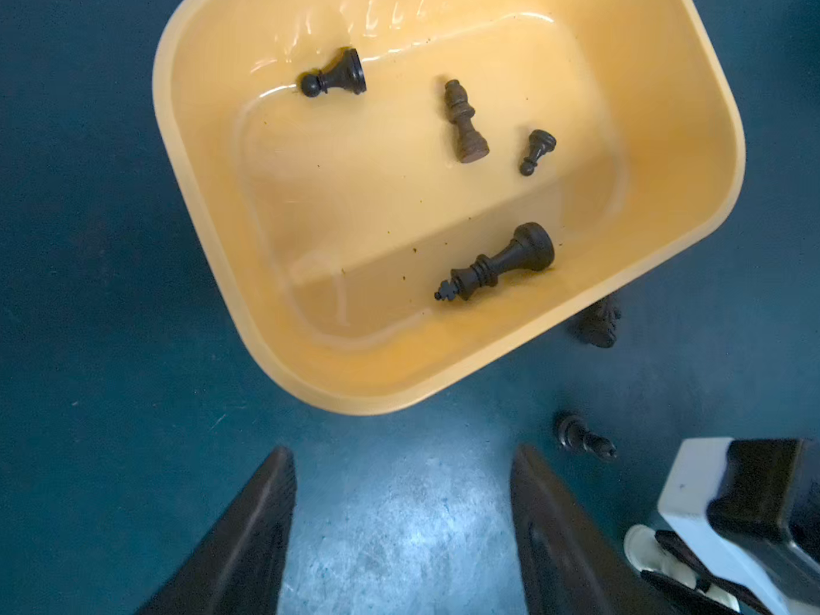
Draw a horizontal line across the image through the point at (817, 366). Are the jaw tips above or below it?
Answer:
below
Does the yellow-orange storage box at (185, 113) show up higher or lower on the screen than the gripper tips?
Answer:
higher
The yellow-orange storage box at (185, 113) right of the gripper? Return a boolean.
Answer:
false
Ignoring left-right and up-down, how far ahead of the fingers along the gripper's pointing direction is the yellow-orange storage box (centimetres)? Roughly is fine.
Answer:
~9 cm
